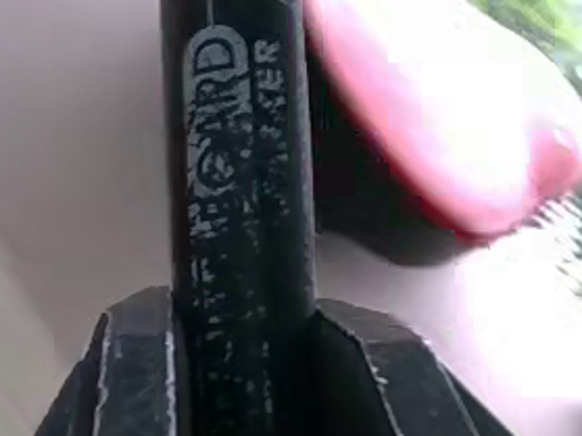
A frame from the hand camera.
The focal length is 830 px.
The red marker located at [238, 167] lies at roughly 9.3 cm from the camera.
Along the camera's viewing axis, pixel [199, 134] is 9.4 cm out.
The camera depth at pixel [224, 391] is 8.3 cm.
